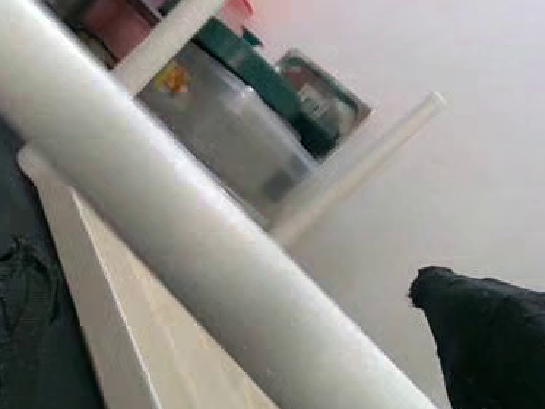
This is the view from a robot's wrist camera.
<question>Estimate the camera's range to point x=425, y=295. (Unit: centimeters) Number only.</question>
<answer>10.7</answer>
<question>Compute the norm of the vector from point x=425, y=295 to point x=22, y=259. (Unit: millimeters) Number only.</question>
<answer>68</answer>
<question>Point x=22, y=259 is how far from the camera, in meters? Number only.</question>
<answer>0.085</answer>
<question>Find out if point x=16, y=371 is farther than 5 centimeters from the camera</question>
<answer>yes</answer>
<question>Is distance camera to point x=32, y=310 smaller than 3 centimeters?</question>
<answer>no</answer>
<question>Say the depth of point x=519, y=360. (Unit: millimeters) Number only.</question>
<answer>80</answer>
